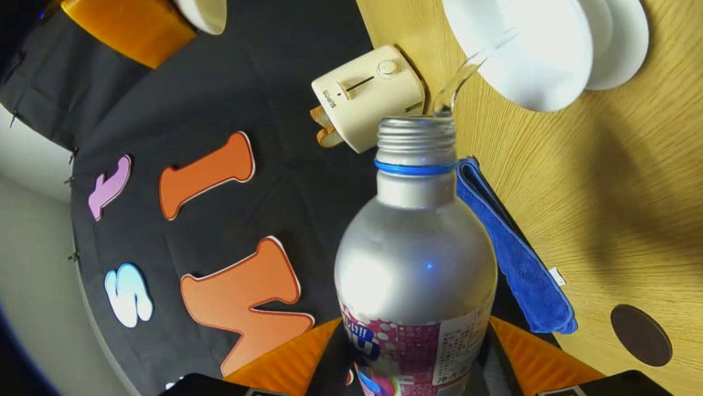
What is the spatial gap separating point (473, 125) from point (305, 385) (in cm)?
31.5

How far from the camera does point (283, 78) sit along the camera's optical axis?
555 mm

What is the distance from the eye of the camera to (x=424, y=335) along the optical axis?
8.5 cm

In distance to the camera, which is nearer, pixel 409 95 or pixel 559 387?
pixel 559 387

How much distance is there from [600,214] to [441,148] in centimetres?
15.3

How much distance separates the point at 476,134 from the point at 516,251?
169mm

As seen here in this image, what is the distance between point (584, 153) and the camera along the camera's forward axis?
0.137 metres

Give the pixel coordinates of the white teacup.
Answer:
[516,25]

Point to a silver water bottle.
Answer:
(415, 269)

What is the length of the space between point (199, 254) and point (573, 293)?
66.0 cm

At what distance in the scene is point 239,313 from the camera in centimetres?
49.0

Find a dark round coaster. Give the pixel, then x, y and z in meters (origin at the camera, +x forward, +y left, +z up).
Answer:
(640,336), at (0.118, -0.220, -0.130)

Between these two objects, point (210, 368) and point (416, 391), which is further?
point (210, 368)

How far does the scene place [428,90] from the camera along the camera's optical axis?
373 mm

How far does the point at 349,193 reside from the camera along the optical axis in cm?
56.5

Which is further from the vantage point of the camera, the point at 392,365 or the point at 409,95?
the point at 409,95

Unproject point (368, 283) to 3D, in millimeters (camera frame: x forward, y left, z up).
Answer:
(89, -5, -31)

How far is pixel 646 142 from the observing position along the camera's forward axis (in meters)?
0.080

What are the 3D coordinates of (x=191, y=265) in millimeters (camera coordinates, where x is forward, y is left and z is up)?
(566, 364, -163)

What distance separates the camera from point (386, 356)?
0.308 feet
